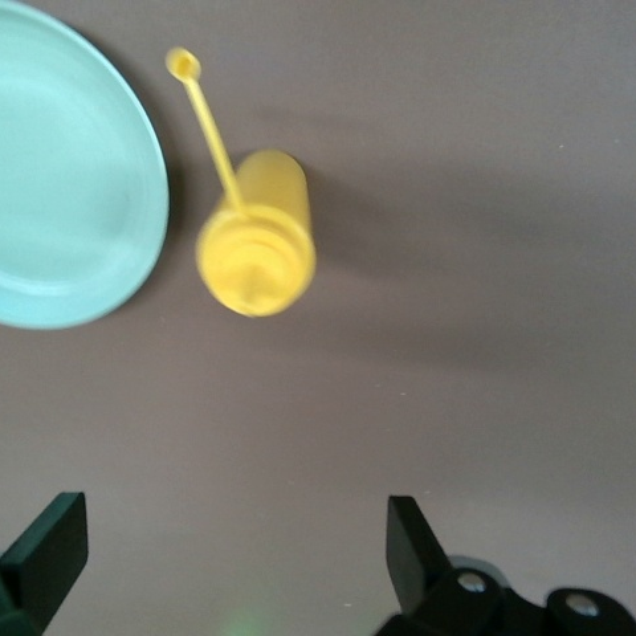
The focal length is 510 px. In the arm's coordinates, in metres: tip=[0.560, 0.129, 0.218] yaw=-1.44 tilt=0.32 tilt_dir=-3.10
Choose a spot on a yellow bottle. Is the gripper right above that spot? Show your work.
Yellow bottle: pixel (257, 237)
Where the gripper would land: (266, 273)
Offset right in the picture ≈ 0.003 m
Offset up in the picture ≈ 0.068 m
Picture right, in the arm's axes = (cos(yaw), sin(yaw)) = (cos(-1.44), sin(-1.44)) = (0.130, -0.991)
Picture up, in the arm's axes = (-sin(yaw), cos(yaw)) = (0.991, 0.130)
Move = offset right * picture right + offset up * picture up = 0.003 * (0.130, -0.991) + 0.068 * (0.991, 0.130) = (0.068, 0.006) m
Target = tip + move = (0.560, 0.129) + (0.068, 0.006) = (0.628, 0.135) m
Length of the move = sqrt(0.068^2 + 0.006^2) = 0.068 m
Lined up (within 0.02 m)? 0.068 >= 0.02, so no
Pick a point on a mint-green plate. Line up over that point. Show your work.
Mint-green plate: pixel (8, 159)
Where the gripper would land: (266, 273)
Offset right in the picture ≈ -0.165 m
Offset up in the picture ≈ 0.079 m
Picture right, in the arm's axes = (cos(yaw), sin(yaw)) = (cos(-1.44), sin(-1.44)) = (0.130, -0.991)
Picture up, in the arm's axes = (-sin(yaw), cos(yaw)) = (0.991, 0.130)
Move = offset right * picture right + offset up * picture up = -0.165 * (0.130, -0.991) + 0.079 * (0.991, 0.130) = (0.057, 0.174) m
Target = tip + move = (0.560, 0.129) + (0.057, 0.174) = (0.617, 0.303) m
Length of the move = sqrt(0.057^2 + 0.174^2) = 0.183 m
Lined up to begin with (within 0.02 m)? 0.183 >= 0.02, so no
